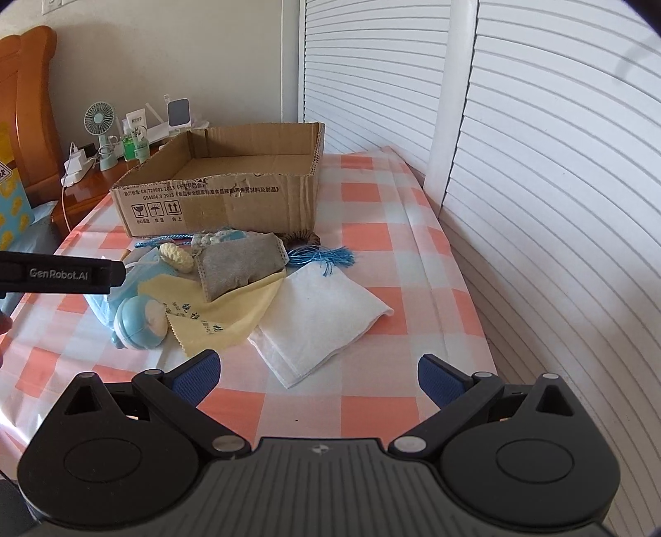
Q: To crop this photo so the blue face mask is cut out but the blue tassel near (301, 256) stays in, which side should be trimmed: right or left? Answer in JSON.
A: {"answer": "left"}
Q: In image pixels, stepping by dx = x of the blue tassel minus x of the blue face mask moves you which way, left or right? Answer in JSON.
A: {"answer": "right"}
Q: For someone standing in front of the camera and facing it, is the yellow cloth near (203, 325) to their right or left? Answer in JSON.
A: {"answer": "right"}
